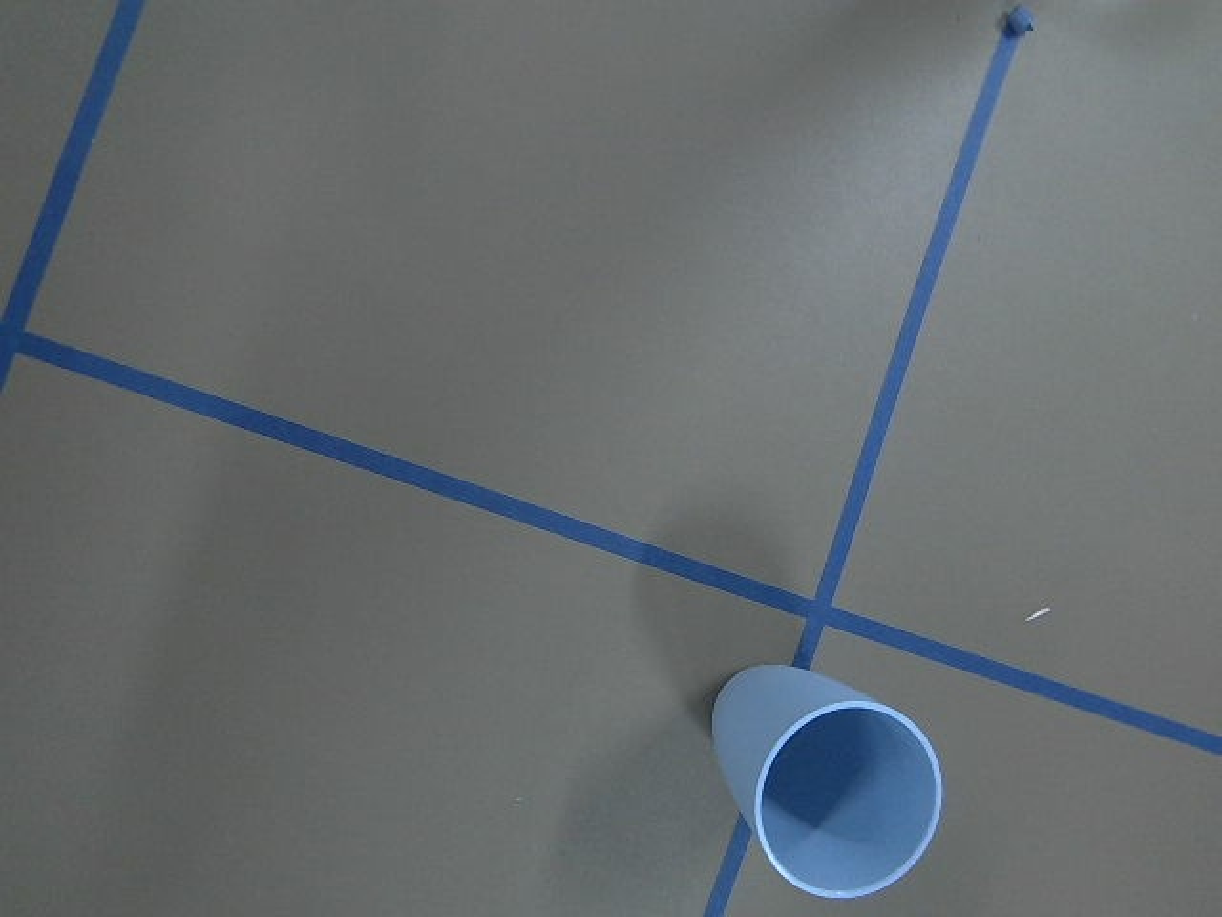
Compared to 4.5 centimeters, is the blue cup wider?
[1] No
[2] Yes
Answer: 2
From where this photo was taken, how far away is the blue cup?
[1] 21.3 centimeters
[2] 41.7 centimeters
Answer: 2
